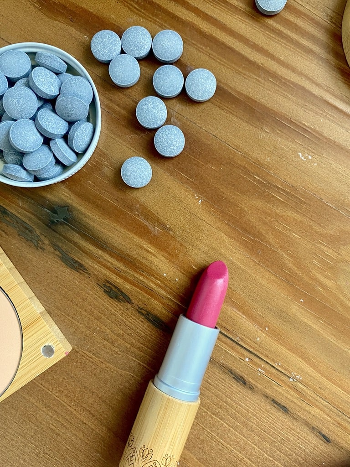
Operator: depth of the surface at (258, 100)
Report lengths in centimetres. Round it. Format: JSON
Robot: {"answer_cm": 19}
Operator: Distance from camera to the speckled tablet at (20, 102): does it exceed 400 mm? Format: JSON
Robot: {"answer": false}
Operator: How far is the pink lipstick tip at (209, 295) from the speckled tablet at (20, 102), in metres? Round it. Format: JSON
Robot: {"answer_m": 0.09}
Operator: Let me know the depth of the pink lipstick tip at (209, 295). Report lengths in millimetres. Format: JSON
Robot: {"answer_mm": 182}
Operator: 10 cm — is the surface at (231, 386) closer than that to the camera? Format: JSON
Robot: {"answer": false}
